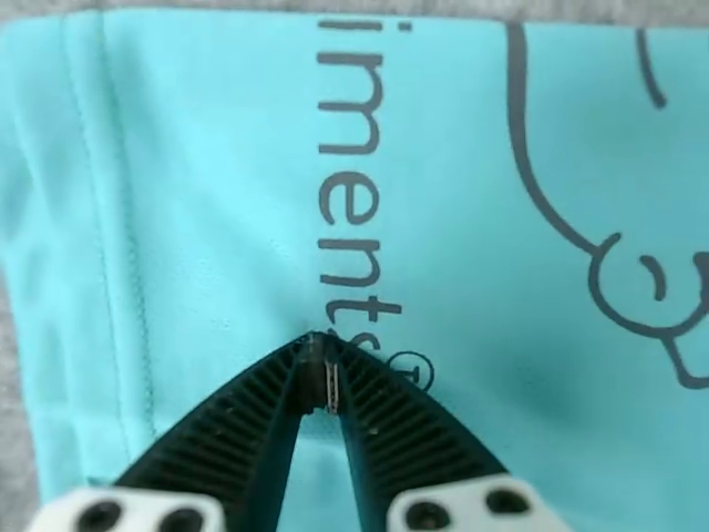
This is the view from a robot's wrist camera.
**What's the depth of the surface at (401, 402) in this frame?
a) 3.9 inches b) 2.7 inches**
a)

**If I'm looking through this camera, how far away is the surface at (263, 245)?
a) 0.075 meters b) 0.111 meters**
b)

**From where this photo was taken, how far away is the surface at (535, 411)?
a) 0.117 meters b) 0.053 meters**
a)

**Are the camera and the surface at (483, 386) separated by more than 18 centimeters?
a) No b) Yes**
a)

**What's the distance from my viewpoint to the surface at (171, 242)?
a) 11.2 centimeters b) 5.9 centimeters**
a)

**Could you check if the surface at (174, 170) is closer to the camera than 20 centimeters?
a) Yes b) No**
a)

